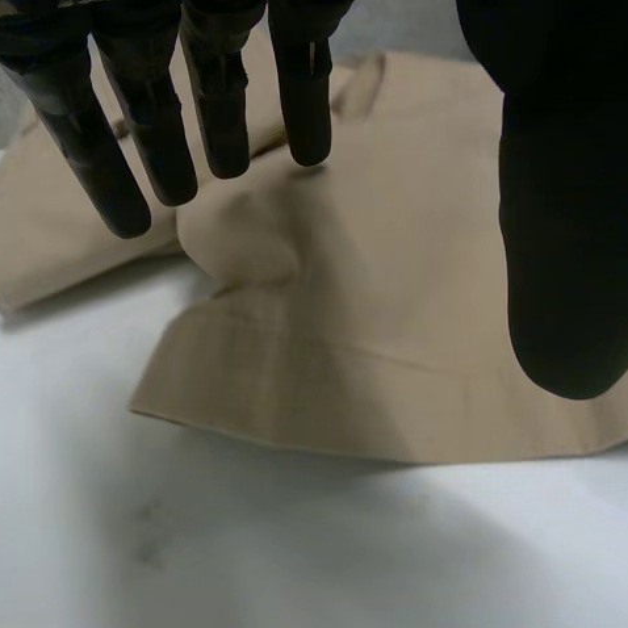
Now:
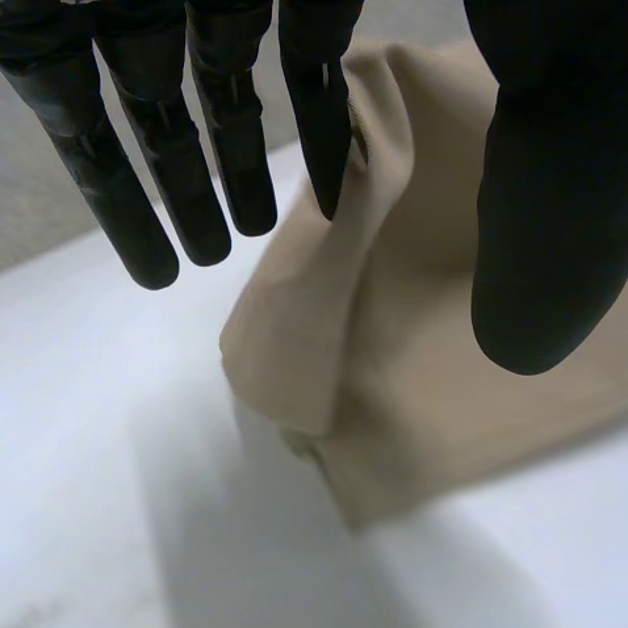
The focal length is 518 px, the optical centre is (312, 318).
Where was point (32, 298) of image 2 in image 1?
out of view
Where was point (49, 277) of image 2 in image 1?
out of view
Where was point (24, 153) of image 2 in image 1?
out of view
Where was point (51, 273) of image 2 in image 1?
out of view
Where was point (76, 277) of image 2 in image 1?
out of view
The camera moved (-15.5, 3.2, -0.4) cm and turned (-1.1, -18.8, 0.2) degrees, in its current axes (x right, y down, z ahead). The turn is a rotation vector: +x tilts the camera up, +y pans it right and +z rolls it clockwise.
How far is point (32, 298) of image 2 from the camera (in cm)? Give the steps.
Same point in image 1: out of view, so can't triangulate
Depth ~ 53.9 cm
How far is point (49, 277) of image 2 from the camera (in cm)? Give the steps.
Same point in image 1: out of view, so can't triangulate
Depth ~ 58.1 cm
